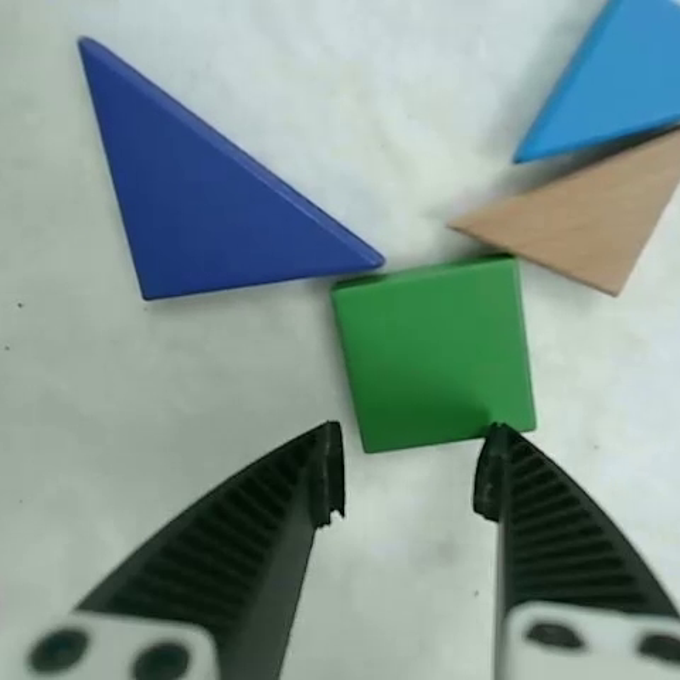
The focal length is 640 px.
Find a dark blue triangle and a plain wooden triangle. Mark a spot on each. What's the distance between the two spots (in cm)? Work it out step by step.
Dark blue triangle: pixel (200, 206), depth ≈ 11.7 cm
Plain wooden triangle: pixel (597, 213), depth ≈ 11.2 cm
Offset in the image plane ≈ 7.1 cm
Depth offset = 11.7 - 11.2 = 0.5 cm
Total distance = √(offset in the image plane² + depth offset²) = √(7.1² + 0.5²) = 7.1 cm
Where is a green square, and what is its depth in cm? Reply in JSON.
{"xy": [432, 347], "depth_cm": 12.2}
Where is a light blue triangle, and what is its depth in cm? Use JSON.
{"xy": [646, 71], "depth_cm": 10.3}
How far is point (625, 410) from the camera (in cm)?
13.2
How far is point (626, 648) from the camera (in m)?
0.074
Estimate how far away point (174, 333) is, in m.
0.134
